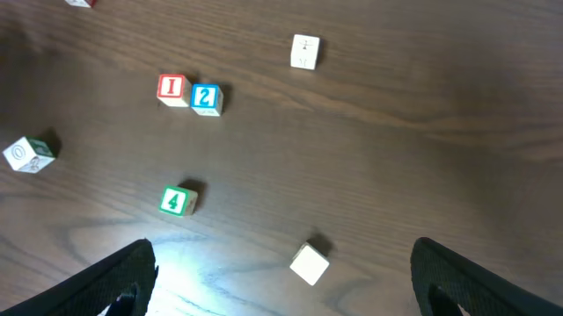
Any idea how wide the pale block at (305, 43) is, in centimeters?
3.1
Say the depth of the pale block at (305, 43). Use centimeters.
34.0
